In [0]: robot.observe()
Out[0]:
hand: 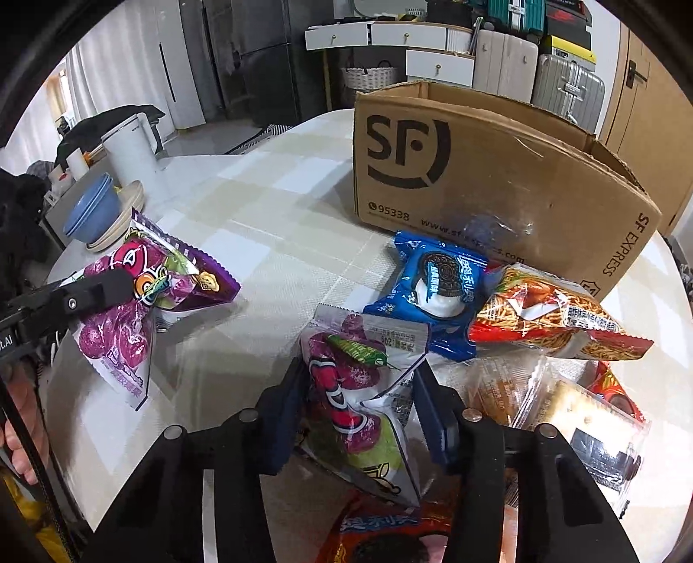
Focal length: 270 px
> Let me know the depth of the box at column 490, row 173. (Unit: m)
0.111 metres
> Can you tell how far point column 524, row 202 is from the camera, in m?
0.111 metres
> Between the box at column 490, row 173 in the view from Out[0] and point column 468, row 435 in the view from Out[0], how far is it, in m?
0.118 metres
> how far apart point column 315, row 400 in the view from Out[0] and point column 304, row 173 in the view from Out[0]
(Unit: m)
0.251 metres
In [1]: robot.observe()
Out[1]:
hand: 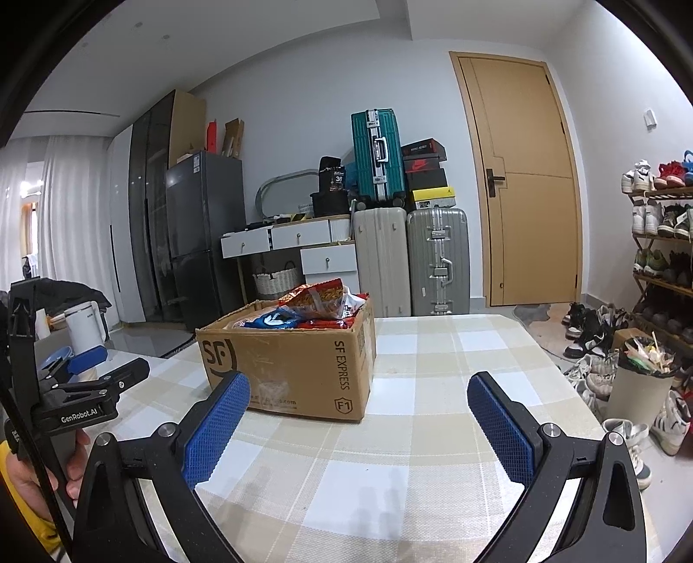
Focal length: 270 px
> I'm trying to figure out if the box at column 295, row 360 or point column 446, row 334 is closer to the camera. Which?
the box at column 295, row 360
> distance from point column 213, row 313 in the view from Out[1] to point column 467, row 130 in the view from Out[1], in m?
2.496 metres
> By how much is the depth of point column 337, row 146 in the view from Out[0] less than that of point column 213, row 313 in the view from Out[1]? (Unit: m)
1.579 metres
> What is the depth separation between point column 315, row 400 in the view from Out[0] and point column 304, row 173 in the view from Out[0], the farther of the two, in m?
0.169 metres
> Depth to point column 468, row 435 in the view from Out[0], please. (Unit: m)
0.065 metres
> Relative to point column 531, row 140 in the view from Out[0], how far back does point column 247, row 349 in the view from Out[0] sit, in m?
0.062 metres
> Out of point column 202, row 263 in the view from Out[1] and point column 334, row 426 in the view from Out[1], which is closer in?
point column 334, row 426 in the view from Out[1]
